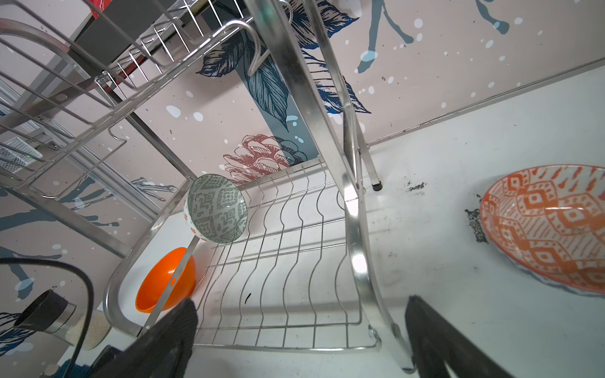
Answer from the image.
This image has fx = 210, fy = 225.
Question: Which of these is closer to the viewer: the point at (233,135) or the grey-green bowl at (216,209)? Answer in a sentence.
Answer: Checking the point at (233,135) against the grey-green bowl at (216,209), the one with less depth is the grey-green bowl at (216,209).

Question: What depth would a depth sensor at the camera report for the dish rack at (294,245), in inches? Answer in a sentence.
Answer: From where the picture was taken, the dish rack at (294,245) is about 14.3 inches away.

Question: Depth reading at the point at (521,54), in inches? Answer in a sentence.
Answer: The point at (521,54) sits 14.2 inches from the camera.

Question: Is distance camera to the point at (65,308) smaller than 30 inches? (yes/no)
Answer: yes

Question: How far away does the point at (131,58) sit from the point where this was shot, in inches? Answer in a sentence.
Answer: The point at (131,58) lies at roughly 11.5 inches from the camera.

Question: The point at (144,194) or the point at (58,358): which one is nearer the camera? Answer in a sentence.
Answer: For the point at (144,194) versus the point at (58,358), closer to the camera is the point at (58,358).

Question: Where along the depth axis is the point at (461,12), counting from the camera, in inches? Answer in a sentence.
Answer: The point at (461,12) has a depth from the camera of 13.5 inches.

